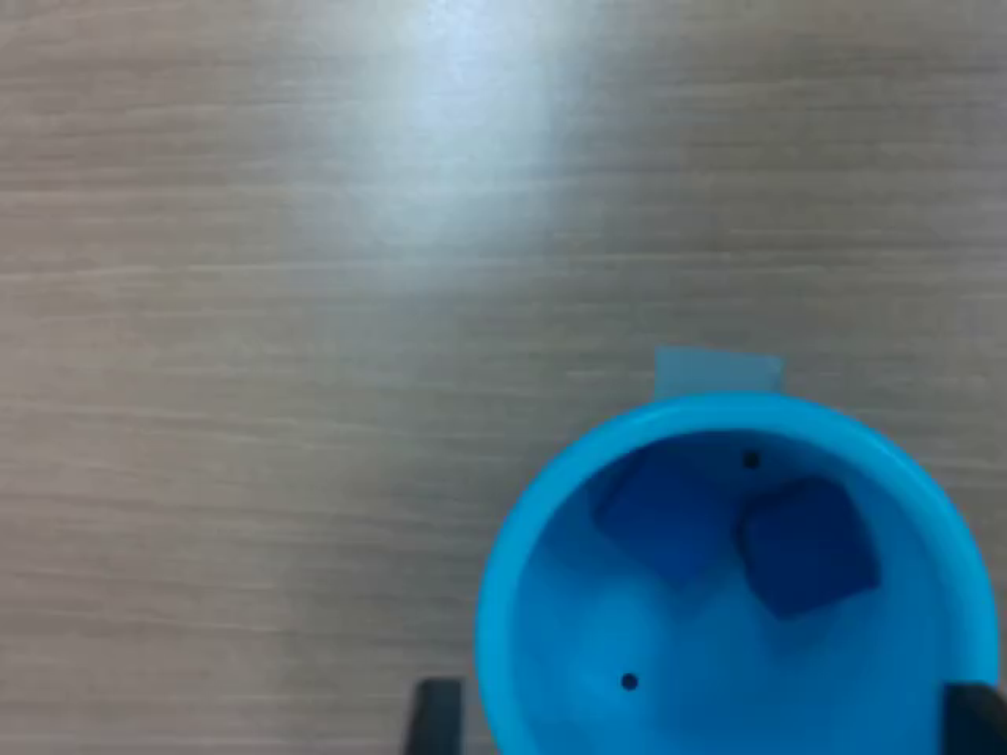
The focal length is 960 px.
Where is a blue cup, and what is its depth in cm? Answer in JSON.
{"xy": [645, 628], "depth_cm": 25.7}
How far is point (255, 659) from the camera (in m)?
0.27
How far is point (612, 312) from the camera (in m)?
0.26
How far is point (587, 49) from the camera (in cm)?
26.0
